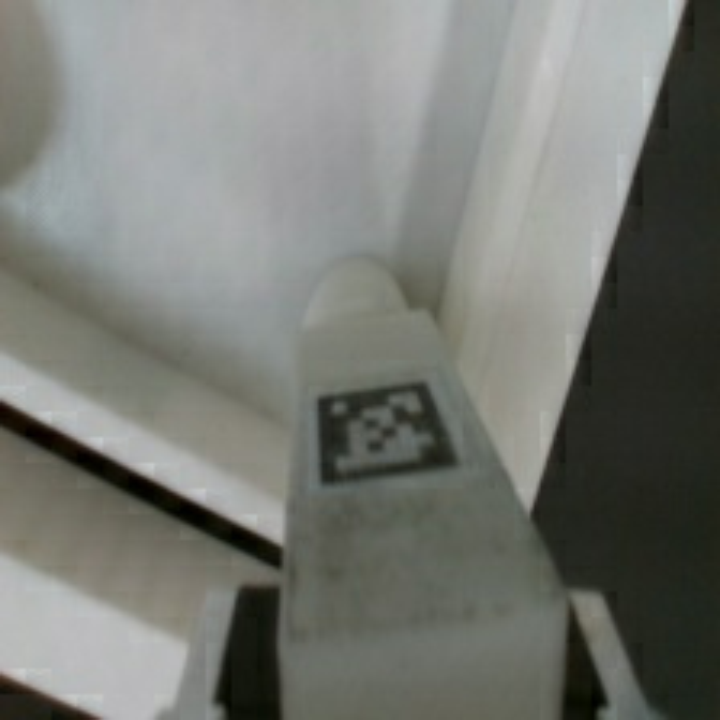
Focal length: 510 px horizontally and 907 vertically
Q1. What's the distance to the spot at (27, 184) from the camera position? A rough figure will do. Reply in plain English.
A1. Estimated at 134 mm.

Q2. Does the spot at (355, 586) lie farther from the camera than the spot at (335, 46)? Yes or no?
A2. No

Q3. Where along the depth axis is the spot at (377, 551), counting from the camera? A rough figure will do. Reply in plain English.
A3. The spot at (377, 551) sits about 64 mm away.

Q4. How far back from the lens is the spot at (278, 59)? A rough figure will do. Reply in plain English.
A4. Around 131 mm.

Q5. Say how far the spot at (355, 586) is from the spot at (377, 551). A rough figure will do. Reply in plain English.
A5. approx 5 mm

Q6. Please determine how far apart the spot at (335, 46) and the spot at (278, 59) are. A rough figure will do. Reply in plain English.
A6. Around 15 mm.

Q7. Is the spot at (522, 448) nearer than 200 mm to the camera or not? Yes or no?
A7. Yes

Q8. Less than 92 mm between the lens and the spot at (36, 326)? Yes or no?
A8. No

